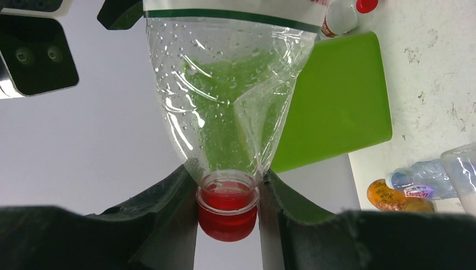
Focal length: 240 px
- How far should I advance the hand so its fingertips are level with the bottle located at column 422, row 180?
- ~12.3 cm
- How far is the white cap located at column 390, row 174 beyond where the jaws currently end, along the gripper axis?
- ~16.3 cm
- How much left-right adjustment before the fingers are lined up with the bottle located at column 422, row 180?
- Right 31.6 cm
- Could you work out how far sideways the hand needs to shift to line up with the white cap located at column 390, row 174?
- Right 30.3 cm
